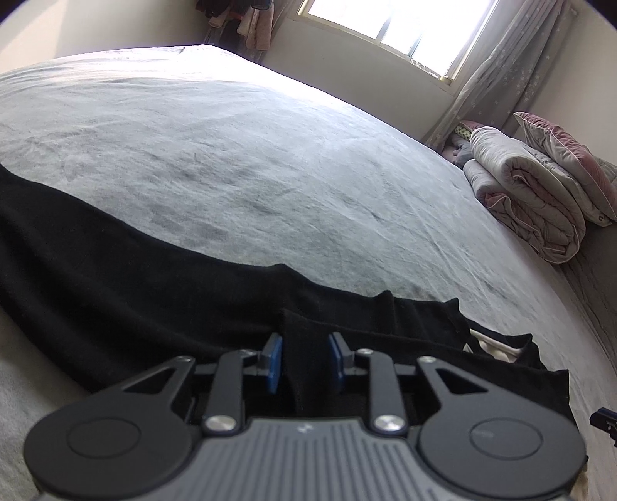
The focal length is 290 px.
> What distance is the point at (239, 177) from the camera at? No need to be exact.
293 millimeters.
> What distance is the grey bed located at (269, 162) from the camera at? No need to be exact.
346 millimeters.
> What distance is the black garment located at (115, 285) from the camera at? No need to be exact.
145 millimeters.
> What distance is the point at (219, 51) from the camera at? No need to be exact.
1067 millimeters.
> What distance is the point at (300, 205) from the camera at? No need to be exact.
300 millimeters.
